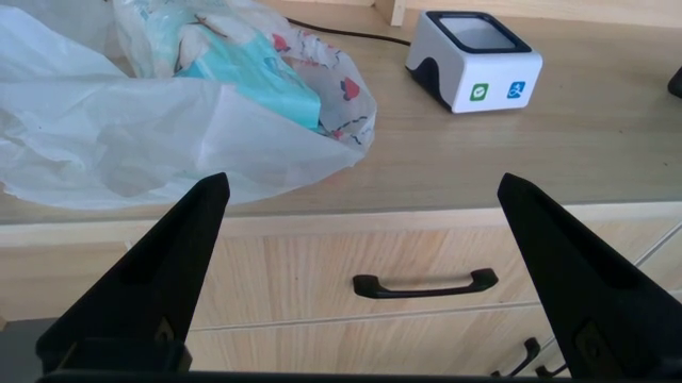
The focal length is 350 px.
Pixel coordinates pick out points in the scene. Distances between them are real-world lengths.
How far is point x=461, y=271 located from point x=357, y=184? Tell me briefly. Somewhere around 12.3 centimetres.
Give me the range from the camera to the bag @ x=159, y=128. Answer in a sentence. It's 15.7 centimetres away.
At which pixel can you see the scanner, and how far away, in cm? x=475, y=64, 31.8 centimetres
